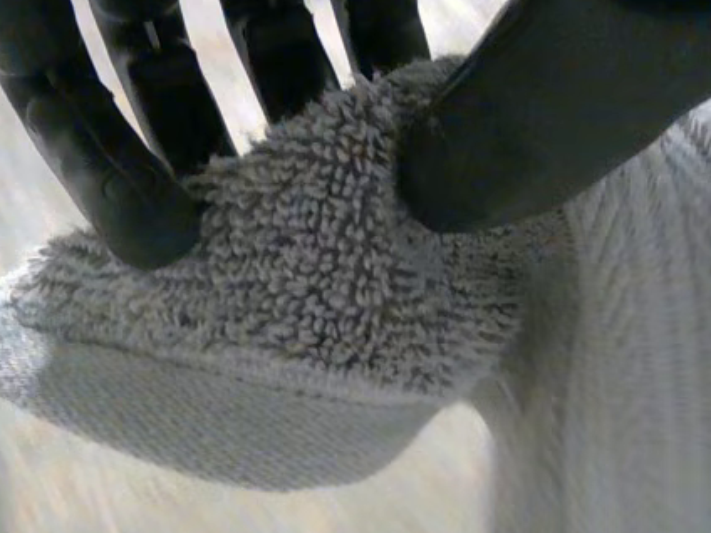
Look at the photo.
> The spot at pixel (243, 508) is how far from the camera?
55 cm
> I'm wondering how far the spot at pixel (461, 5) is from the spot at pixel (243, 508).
59 cm
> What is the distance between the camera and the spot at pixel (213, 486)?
56 cm
